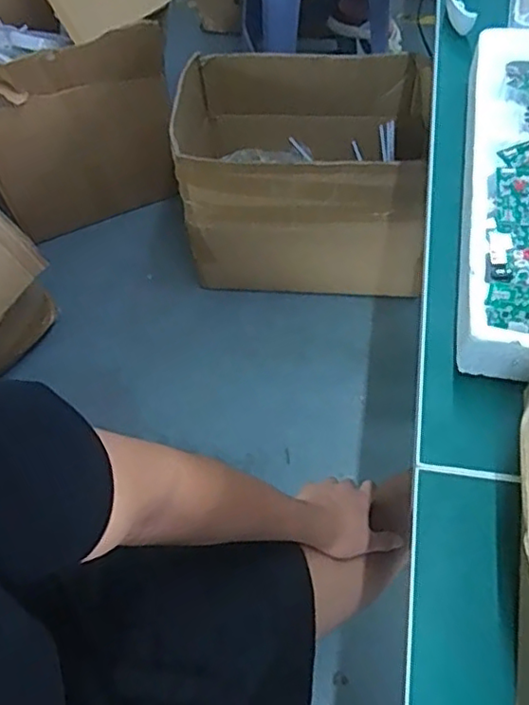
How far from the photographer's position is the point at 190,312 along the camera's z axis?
1.362m

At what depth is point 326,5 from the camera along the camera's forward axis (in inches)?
59.89

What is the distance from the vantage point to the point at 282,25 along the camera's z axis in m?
1.514

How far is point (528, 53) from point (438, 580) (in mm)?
462

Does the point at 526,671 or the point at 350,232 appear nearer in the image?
the point at 526,671

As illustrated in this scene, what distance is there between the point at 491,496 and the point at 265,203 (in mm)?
841

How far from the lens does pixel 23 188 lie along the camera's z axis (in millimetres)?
1386

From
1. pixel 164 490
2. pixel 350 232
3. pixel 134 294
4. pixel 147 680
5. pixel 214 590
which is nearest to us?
pixel 164 490

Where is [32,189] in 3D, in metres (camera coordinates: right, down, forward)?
(-0.523, -0.367, 1.402)

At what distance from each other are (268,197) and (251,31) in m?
0.773

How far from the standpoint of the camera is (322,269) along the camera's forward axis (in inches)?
49.90

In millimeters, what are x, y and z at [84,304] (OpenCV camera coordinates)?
(-399, -107, 1382)

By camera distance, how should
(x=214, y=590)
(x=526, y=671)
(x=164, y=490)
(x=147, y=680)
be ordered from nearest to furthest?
(x=526, y=671), (x=164, y=490), (x=147, y=680), (x=214, y=590)

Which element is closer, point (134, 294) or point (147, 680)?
point (147, 680)

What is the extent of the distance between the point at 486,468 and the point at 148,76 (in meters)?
1.142

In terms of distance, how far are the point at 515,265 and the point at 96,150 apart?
3.865 ft

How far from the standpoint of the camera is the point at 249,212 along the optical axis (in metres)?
1.152

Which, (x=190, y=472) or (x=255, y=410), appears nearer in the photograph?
(x=190, y=472)

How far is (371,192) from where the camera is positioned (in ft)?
3.591

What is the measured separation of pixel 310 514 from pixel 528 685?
0.972ft

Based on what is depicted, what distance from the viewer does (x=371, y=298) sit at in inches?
51.49

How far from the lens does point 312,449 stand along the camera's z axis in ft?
3.792

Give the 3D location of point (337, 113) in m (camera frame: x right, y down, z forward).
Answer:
(0.161, -0.531, 1.351)
